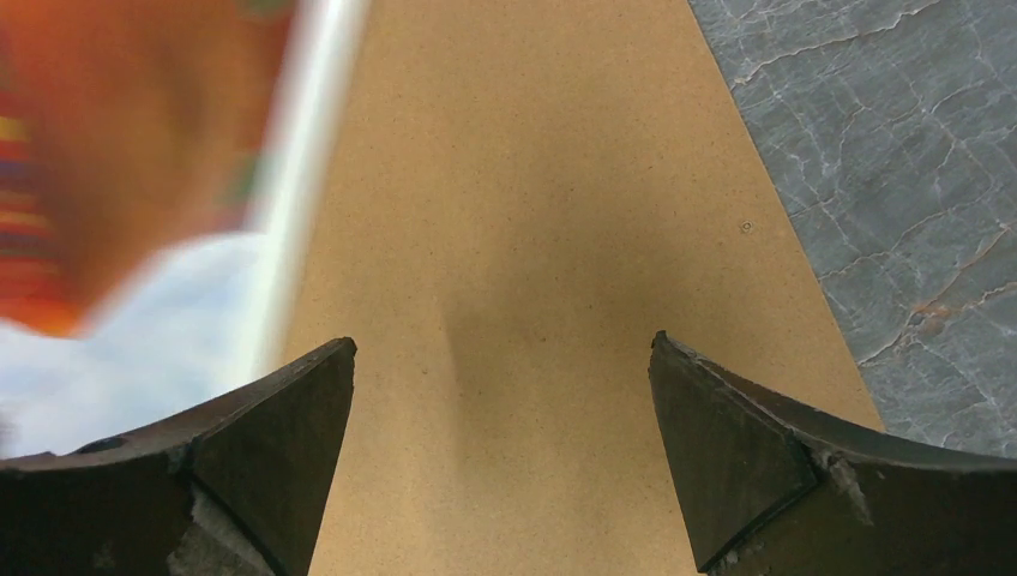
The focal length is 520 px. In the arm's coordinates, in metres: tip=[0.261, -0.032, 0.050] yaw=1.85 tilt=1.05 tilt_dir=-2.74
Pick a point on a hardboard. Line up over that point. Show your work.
Hardboard: pixel (552, 221)
Where the gripper would land: (525, 352)
Error right in the image ≈ 0.011 m
Error up in the image ≈ 0.048 m
Image right, in the arm's axes = (cos(yaw), sin(yaw)) = (cos(1.85), sin(1.85)) = (-0.276, 0.961)
Image up, in the arm's axes = (-sin(yaw), cos(yaw)) = (-0.961, -0.276)
Move = error right × image right + error up × image up = 0.011 × (-0.276, 0.961) + 0.048 × (-0.961, -0.276) = (-0.049, -0.003) m
Target = tip + move = (0.261, -0.032) + (-0.049, -0.003) = (0.212, -0.035) m
Distance to move = √((-0.049)² + (-0.003)²) = 0.049 m
Already lined up (within 0.02 m)? 0.049 ≥ 0.02, so no
